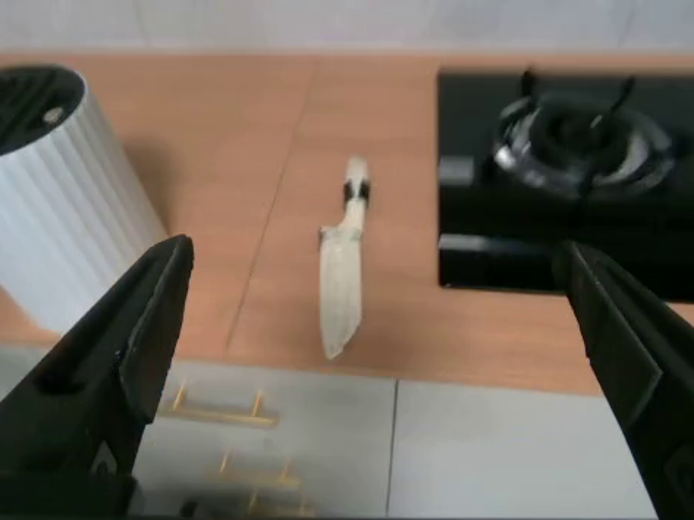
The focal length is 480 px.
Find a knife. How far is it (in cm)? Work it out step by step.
Pixel: (342, 272)
Edge pixels: (318, 256), (361, 259)
Span in pixels = √((361 - 318)² + (259 - 256)²) = 43 px
Real span ≈ 4.5 cm
Distance from the camera = focal length · real span / span in pixels = 480 · 4.5 / 43 = 50.2 cm
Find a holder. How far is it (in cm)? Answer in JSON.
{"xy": [21, 191], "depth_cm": 34.4}
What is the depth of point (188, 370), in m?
0.452
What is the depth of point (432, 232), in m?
0.529
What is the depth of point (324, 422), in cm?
51.1
